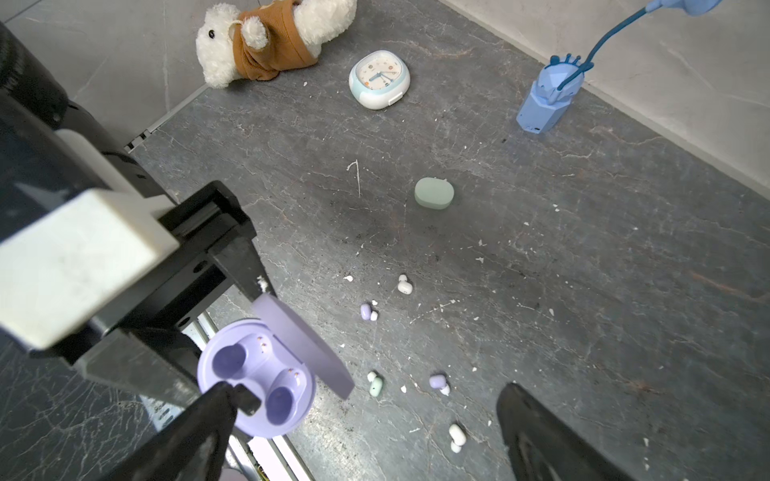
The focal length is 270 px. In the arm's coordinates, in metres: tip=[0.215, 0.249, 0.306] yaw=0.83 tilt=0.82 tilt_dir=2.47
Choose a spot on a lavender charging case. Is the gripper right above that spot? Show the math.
Lavender charging case: pixel (266, 353)
Going straight down, the gripper lands at: (381, 359)
Offset right in the picture ≈ -0.053 m
Offset up in the picture ≈ 0.013 m
Picture right, in the arm's axes = (cos(yaw), sin(yaw)) = (cos(0.83), sin(0.83)) = (0.675, 0.738)
Picture up, in the arm's axes = (-sin(yaw), cos(yaw)) = (-0.738, 0.675)
Move = offset right × picture right + offset up × picture up = -0.053 × (0.675, 0.738) + 0.013 × (-0.738, 0.675) = (-0.045, -0.030) m
New position = tip + move = (0.215, 0.249) + (-0.045, -0.030) = (0.170, 0.219) m
Distance to move = √((-0.045)² + (-0.030)²) = 0.054 m
Lined up (within 0.02 m)? 0.054 ≥ 0.02, so no
